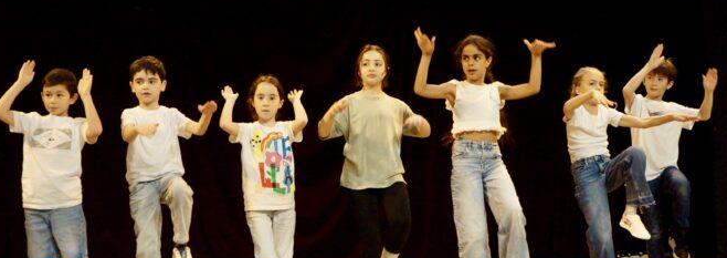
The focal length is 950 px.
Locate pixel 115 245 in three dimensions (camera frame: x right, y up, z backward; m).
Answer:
(-2.06, -0.97, -7.95)

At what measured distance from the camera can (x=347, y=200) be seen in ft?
28.0

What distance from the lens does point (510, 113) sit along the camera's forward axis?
897 cm

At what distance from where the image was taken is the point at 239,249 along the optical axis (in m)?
8.25

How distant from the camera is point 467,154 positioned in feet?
14.3

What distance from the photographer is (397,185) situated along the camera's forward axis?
4.44m

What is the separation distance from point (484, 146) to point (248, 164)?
110 centimetres

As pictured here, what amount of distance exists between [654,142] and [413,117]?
5.28 ft

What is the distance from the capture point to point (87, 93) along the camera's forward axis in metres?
4.16

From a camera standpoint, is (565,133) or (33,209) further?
(565,133)

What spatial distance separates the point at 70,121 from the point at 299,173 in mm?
4271

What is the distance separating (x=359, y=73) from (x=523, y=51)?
185 inches

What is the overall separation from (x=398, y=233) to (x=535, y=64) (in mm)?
1019

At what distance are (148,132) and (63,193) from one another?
0.44 metres

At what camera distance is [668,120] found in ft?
16.0

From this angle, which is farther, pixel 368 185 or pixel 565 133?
pixel 565 133

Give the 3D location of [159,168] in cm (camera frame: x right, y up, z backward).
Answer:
(-91, -18, -427)

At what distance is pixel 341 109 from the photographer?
14.6ft

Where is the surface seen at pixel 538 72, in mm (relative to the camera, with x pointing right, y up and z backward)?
(818, 263, -4412)

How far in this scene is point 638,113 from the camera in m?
5.37

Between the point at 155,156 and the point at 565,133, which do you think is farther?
the point at 565,133
